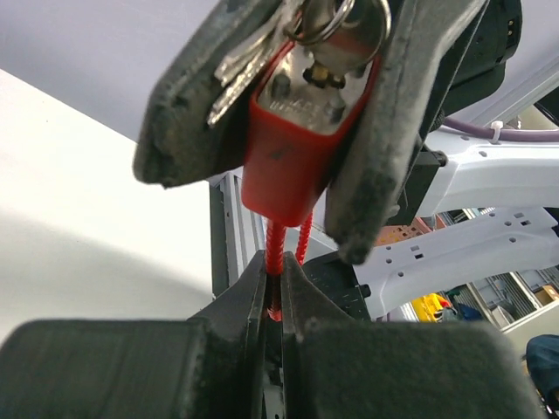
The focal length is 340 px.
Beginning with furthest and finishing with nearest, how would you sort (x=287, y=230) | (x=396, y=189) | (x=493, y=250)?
(x=287, y=230) > (x=493, y=250) > (x=396, y=189)

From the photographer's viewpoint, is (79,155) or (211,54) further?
(79,155)

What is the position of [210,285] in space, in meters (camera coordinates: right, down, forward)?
(-0.088, 0.088, 0.422)

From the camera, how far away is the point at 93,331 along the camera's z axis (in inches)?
1.30

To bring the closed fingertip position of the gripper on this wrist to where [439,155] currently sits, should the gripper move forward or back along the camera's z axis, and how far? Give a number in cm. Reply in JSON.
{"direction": "forward", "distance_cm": 8.1}

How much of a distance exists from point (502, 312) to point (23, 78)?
3509 mm

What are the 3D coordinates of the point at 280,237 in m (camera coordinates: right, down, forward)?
(0.000, 0.008, 0.116)

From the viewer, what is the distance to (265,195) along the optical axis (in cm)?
6.5

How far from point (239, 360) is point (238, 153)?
0.038 metres

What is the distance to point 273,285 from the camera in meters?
0.113

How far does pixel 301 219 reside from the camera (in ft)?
0.219

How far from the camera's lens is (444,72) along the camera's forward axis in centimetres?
10.1

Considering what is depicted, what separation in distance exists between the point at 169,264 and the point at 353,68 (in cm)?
37.3

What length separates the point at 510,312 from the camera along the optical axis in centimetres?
289.8

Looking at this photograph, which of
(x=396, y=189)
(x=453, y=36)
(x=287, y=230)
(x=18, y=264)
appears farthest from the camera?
(x=287, y=230)

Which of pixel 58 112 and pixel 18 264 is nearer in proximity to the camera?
pixel 18 264

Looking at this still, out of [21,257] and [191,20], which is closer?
[21,257]

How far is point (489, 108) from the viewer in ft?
2.094

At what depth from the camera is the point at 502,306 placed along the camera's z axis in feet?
9.675

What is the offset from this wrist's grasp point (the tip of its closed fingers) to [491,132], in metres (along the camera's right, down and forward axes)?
(0.166, -0.082, 0.111)

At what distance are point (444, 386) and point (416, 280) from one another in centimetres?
33.3

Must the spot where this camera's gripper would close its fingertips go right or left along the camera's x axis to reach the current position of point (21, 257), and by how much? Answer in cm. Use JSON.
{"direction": "left", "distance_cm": 21.6}

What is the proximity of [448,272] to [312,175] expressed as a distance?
32.5cm

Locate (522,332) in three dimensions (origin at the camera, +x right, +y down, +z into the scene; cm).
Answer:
(195.0, 95.4, 271.0)

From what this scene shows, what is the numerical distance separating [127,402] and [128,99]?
551 mm

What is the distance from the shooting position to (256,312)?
0.270ft

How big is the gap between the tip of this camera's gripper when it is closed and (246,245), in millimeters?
382
